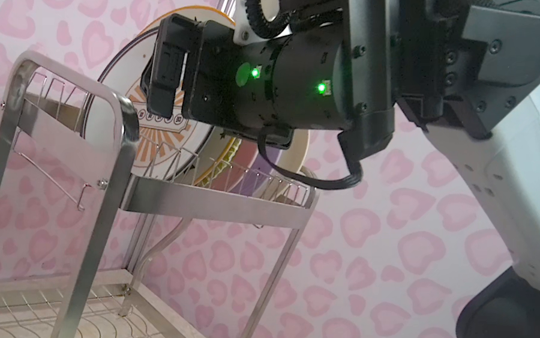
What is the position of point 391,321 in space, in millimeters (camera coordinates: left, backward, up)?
(-218, -812, -273)

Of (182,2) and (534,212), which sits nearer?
(534,212)

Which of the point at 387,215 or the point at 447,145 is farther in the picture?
the point at 387,215

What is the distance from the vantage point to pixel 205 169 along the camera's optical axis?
421 mm

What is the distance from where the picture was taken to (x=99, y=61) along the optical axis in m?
0.752

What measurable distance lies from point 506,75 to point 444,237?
595 mm

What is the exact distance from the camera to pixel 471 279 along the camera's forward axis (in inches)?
30.70

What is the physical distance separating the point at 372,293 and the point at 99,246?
64.0 centimetres

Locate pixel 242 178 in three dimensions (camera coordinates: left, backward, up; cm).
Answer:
(3.5, -48.1, -1.2)

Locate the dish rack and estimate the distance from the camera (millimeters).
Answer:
[192,202], 385 millimeters

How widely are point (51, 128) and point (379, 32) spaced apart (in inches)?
11.44

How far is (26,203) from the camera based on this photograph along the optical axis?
0.692m

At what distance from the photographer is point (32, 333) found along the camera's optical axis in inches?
22.45

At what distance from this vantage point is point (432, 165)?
828 millimetres

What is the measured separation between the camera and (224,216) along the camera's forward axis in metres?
0.444

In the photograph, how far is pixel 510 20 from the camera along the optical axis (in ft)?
0.821

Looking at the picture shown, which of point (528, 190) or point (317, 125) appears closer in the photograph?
point (317, 125)

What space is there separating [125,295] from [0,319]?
0.267m
